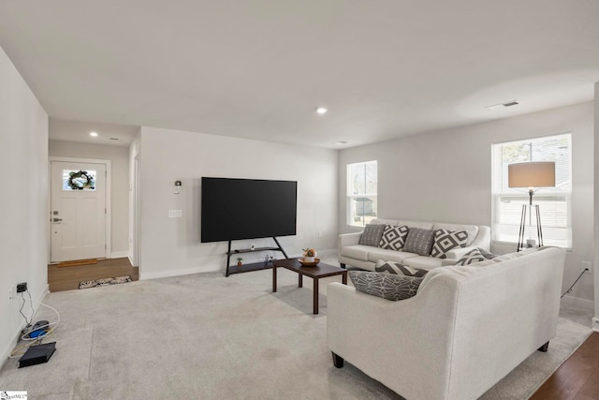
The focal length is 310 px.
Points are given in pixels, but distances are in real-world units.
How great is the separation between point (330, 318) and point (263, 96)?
2.50 m

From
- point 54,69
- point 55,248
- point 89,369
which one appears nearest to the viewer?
point 89,369

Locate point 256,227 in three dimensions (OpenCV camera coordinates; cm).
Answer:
(-78, 50, 562)

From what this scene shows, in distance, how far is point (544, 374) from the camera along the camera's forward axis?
2246 millimetres

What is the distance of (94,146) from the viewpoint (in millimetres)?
6527

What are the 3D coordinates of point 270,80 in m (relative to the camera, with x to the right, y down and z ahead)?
(-0.28, -1.19, 3.05)

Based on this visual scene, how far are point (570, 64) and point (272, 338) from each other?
3.59 metres

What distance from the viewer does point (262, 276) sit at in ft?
16.7

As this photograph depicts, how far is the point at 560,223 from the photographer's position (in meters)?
3.89

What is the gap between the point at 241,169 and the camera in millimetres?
5828

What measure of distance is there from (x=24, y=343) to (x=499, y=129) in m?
6.08

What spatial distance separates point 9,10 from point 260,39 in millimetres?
1583

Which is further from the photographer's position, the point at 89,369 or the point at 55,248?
the point at 55,248

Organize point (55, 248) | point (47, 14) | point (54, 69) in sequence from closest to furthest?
point (47, 14), point (54, 69), point (55, 248)

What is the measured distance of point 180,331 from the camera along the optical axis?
301 cm

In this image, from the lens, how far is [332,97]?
11.7 ft

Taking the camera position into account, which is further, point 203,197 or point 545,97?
point 203,197

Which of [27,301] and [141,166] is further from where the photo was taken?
[141,166]

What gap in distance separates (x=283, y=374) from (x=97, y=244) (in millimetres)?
6098

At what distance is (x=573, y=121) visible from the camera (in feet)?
12.2

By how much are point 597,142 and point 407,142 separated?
2871 millimetres

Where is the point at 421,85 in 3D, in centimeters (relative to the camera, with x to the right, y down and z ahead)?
(126, -118, 316)

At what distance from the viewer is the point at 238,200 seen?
542 cm
